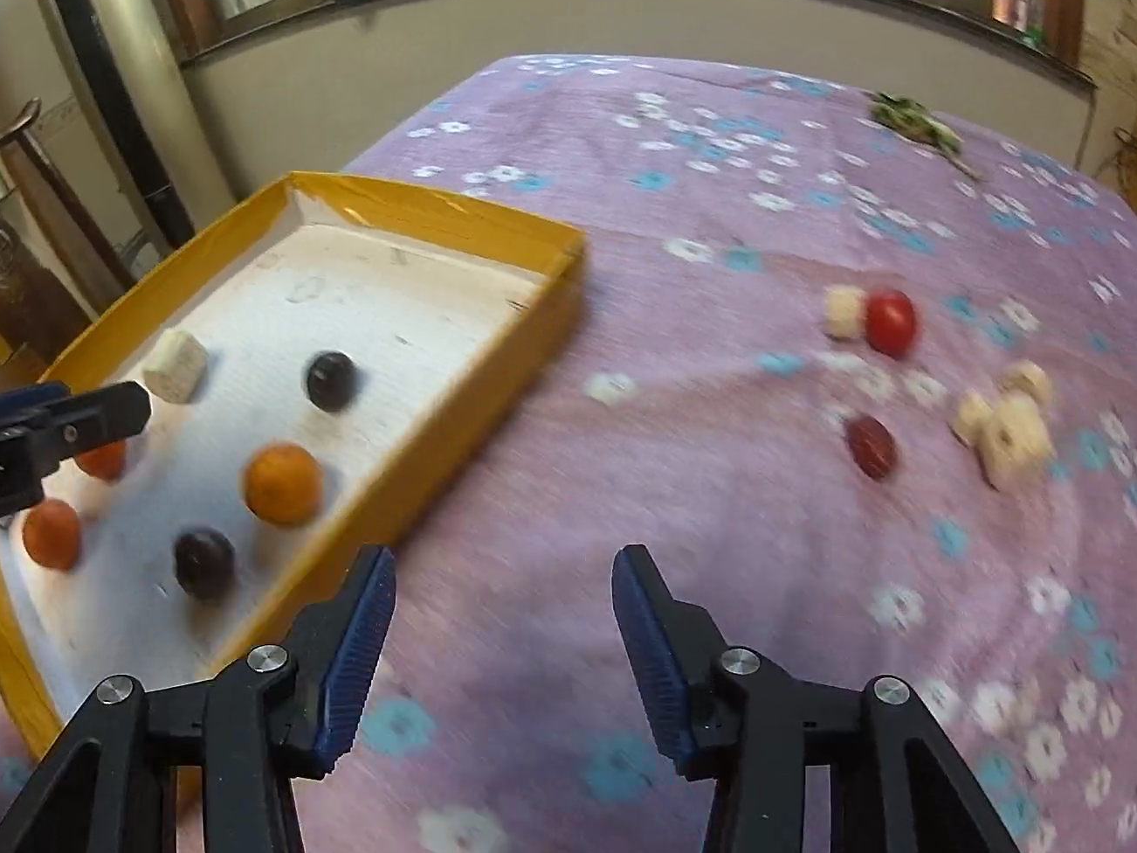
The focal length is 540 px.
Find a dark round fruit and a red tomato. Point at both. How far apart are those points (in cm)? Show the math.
Dark round fruit: pixel (329, 380), depth ≈ 22.6 cm
Red tomato: pixel (892, 324), depth ≈ 18.9 cm
Difference in the image plane ≈ 25.0 cm
Depth difference = 22.6 - 18.9 = 3.7 cm
Total distance = sqrt(difference in the image plane^2 + depth difference^2) = sqrt(25.0^2 + 3.7^2) = 25.3 cm
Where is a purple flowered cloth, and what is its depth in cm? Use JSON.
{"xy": [504, 818], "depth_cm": 12.5}
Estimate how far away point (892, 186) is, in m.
0.297
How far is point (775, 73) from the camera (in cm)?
45.9
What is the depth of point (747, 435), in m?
0.193
